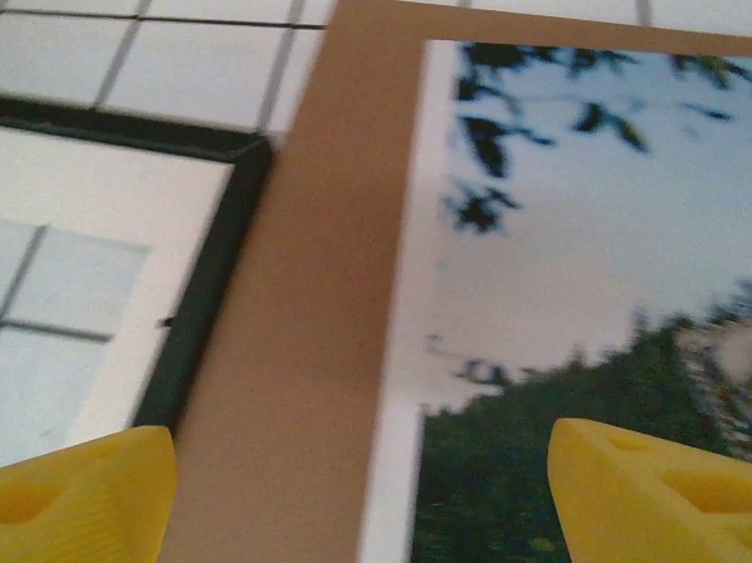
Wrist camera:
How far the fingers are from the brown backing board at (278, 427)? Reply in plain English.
The brown backing board sits 11.7 centimeters from the gripper's fingertips.
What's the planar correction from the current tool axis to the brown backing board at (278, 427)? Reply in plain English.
The alignment correction needed for the brown backing board at (278, 427) in the gripper's frame is 3.1 centimeters to the left and 7.6 centimeters down.
